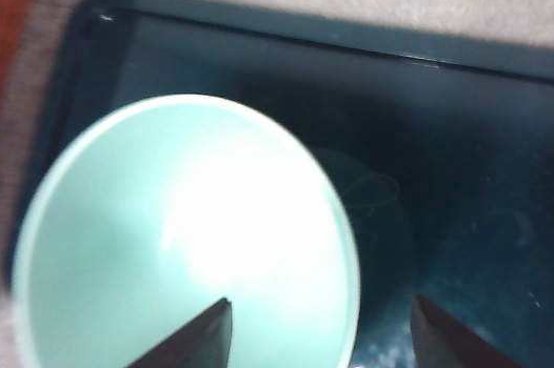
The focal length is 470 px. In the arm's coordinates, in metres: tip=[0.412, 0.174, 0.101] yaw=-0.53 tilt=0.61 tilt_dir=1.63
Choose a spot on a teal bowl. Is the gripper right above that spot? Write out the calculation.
Teal bowl: at (185, 202)
Where the gripper would land: (341, 306)
Gap right in the picture ≈ -0.080 m
Gap up in the picture ≈ 0.036 m
Picture right, in the arm's axes = (cos(yaw), sin(yaw)) = (cos(-0.53), sin(-0.53)) = (0.863, -0.506)
Picture up, in the arm's axes = (-sin(yaw), cos(yaw)) = (0.506, 0.863)
Move = gap right · picture right + gap up · picture up = -0.080 · (0.863, -0.506) + 0.036 · (0.506, 0.863) = (-0.051, 0.072) m
Target = tip + move = (0.412, 0.174) + (-0.051, 0.072) = (0.361, 0.246) m
Distance to move = √((-0.051)² + 0.072²) = 0.088 m
Lined up (within 0.02 m)? 0.088 ≥ 0.02, so no
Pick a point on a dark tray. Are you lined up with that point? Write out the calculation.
Dark tray: at (485, 163)
Where the gripper would land: (341, 306)
Gap right in the picture ≈ 0.040 m
Gap up in the picture ≈ 0.049 m
Picture right, in the arm's axes = (cos(yaw), sin(yaw)) = (cos(-0.53), sin(-0.53)) = (0.863, -0.506)
Picture up, in the arm's axes = (-sin(yaw), cos(yaw)) = (0.506, 0.863)
Move = gap right · picture right + gap up · picture up = 0.040 · (0.863, -0.506) + 0.049 · (0.506, 0.863) = (0.059, 0.022) m
Target = tip + move = (0.412, 0.174) + (0.059, 0.022) = (0.471, 0.196) m
Distance to move = √(0.059² + 0.022²) = 0.063 m
Lined up (within 0.02 m)? 0.063 ≥ 0.02, so no
